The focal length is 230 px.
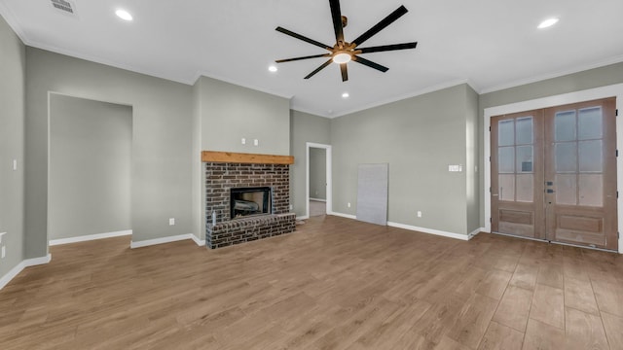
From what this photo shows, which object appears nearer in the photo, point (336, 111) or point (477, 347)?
point (477, 347)

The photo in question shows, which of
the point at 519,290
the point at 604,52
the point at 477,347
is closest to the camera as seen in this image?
the point at 477,347

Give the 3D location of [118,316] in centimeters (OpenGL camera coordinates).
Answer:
(-167, -122, -200)

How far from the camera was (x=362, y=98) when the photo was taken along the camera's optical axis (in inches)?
213

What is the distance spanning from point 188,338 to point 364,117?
557 cm

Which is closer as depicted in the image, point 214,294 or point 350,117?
point 214,294

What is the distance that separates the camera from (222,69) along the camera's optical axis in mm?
3883

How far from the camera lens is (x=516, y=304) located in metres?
2.18

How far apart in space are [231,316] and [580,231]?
17.8 feet

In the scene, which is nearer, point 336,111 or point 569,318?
point 569,318

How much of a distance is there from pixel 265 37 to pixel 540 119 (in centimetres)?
489

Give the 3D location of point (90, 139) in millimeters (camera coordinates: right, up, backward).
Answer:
(-4004, 642, -4188)

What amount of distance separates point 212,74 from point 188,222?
2.72 m

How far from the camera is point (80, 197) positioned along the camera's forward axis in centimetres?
411

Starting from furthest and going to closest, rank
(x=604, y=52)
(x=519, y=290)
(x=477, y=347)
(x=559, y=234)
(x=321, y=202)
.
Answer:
(x=321, y=202) → (x=559, y=234) → (x=604, y=52) → (x=519, y=290) → (x=477, y=347)

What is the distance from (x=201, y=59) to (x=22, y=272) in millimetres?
3571

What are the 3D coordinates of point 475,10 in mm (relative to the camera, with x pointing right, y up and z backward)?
(1768, 1778, -2496)

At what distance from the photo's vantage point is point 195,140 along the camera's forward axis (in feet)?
13.9

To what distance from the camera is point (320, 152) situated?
396 inches

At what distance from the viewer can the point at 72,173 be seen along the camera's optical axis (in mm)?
4055

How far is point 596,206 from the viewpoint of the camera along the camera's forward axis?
368 cm

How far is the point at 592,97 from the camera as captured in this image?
367 cm

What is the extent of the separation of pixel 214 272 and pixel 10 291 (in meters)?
1.99
